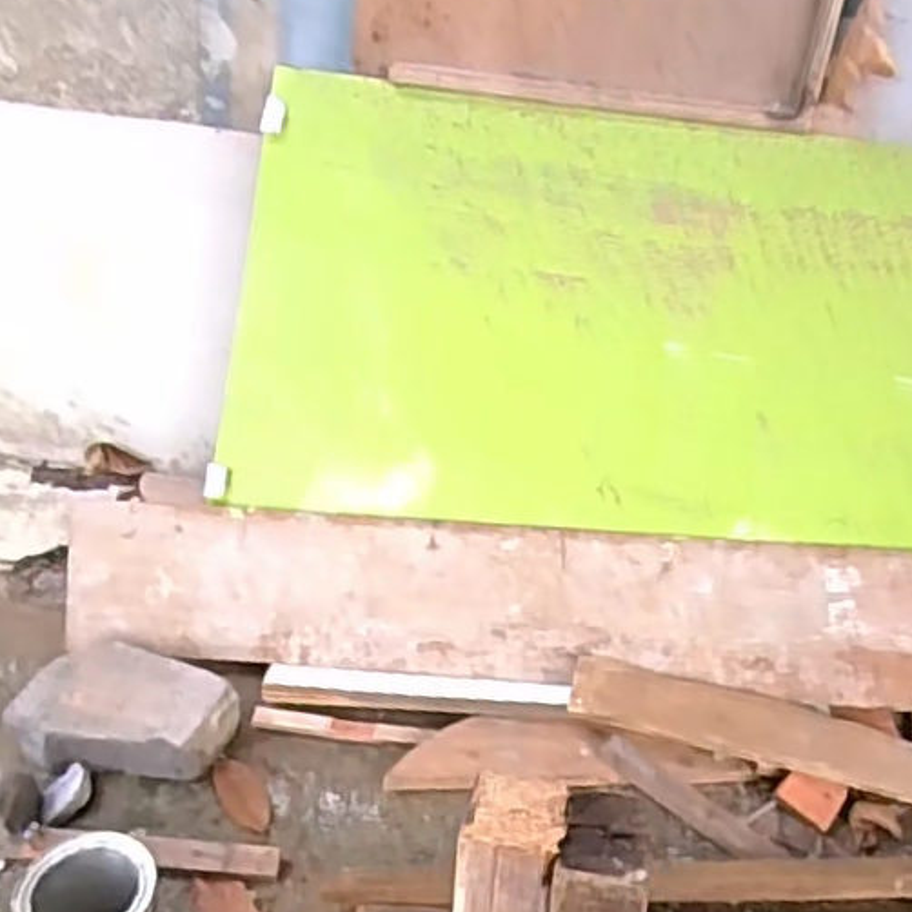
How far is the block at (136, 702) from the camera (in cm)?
113.4
